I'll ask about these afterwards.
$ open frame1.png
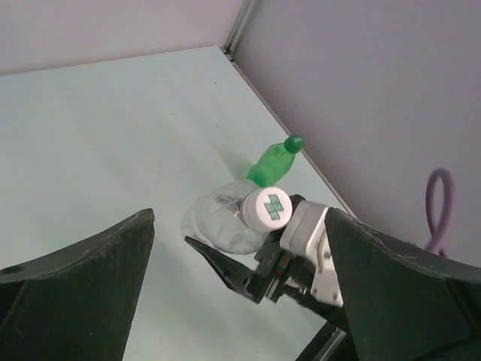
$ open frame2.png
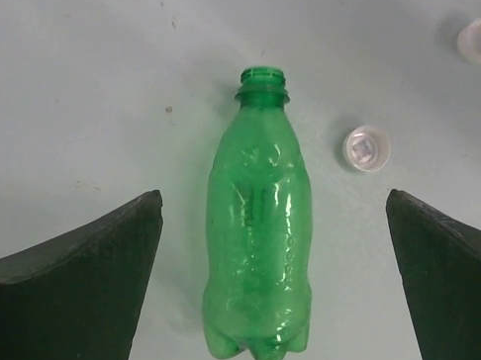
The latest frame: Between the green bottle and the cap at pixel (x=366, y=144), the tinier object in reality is the cap.
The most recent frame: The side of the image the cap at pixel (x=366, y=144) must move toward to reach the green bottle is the left.
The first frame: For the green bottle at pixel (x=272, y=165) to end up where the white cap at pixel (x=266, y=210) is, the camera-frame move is 1.7 inches to the left, 2.0 inches down and 14.4 inches back.
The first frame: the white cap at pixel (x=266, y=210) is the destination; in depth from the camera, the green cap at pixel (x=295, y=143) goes closer
